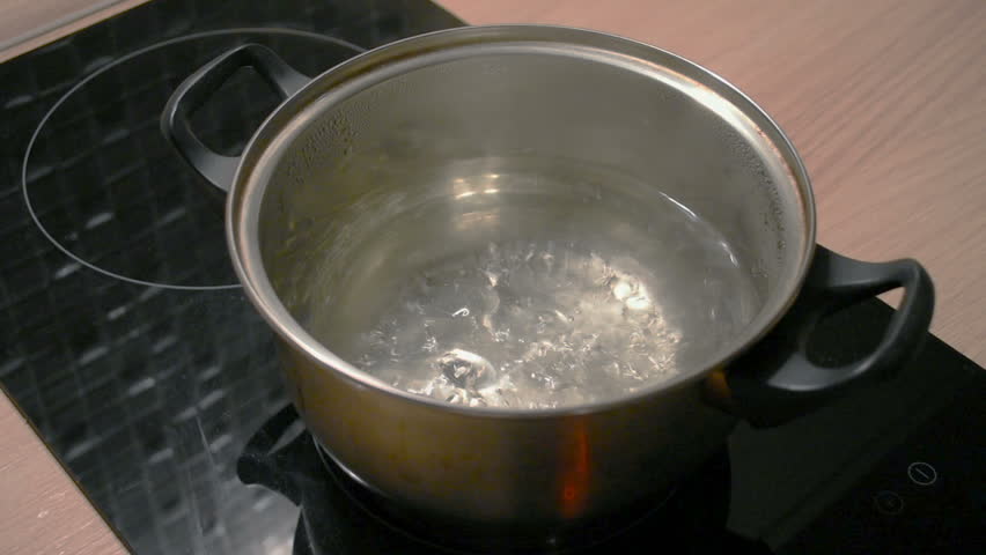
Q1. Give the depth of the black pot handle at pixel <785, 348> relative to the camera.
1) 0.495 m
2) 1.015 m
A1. 1

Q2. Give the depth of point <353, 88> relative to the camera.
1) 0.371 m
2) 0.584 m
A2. 2

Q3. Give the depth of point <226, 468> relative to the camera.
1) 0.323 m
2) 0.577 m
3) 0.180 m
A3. 2

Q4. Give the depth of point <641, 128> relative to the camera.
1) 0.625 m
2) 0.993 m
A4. 1

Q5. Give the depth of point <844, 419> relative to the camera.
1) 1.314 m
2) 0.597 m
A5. 2

